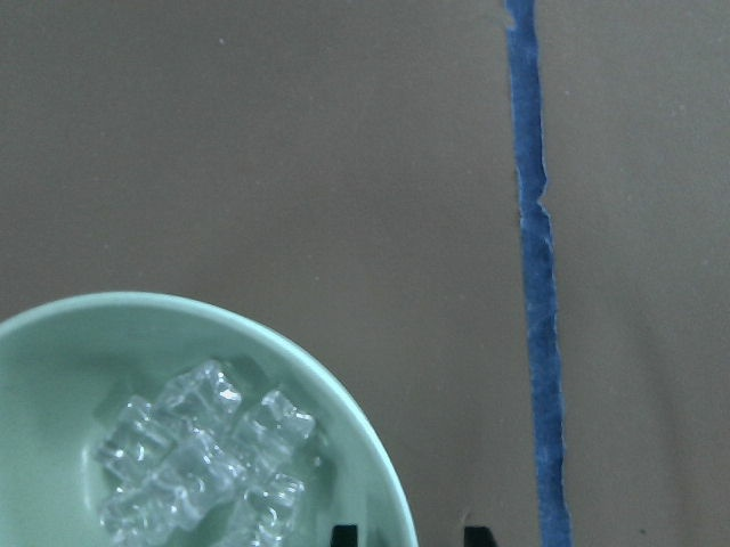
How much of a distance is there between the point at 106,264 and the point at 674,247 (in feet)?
0.609

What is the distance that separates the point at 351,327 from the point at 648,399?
9.6 centimetres

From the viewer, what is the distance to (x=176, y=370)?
0.162 metres

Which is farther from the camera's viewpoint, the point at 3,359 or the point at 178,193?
the point at 178,193

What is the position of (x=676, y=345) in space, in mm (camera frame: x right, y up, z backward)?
(97, -23, -165)

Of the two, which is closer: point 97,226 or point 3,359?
point 3,359

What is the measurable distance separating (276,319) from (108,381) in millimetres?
53

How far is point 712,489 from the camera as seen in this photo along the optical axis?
0.541 ft

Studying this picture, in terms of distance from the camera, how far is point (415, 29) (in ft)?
0.558

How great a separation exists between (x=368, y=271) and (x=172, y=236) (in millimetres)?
67

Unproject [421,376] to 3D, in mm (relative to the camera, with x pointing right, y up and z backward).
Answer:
(18, -34, -172)

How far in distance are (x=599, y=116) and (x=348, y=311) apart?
3.97 inches

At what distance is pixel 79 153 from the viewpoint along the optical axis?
0.590 feet

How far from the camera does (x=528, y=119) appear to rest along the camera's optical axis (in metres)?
0.168

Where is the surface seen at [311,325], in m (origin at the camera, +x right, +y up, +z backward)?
(-0.018, -0.018, -0.174)

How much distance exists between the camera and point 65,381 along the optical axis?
0.489ft

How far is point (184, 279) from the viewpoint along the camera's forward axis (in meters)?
0.177

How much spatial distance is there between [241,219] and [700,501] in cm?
17.3

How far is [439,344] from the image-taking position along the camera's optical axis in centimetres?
17.1

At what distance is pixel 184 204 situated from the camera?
177 millimetres

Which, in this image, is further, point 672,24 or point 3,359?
point 672,24
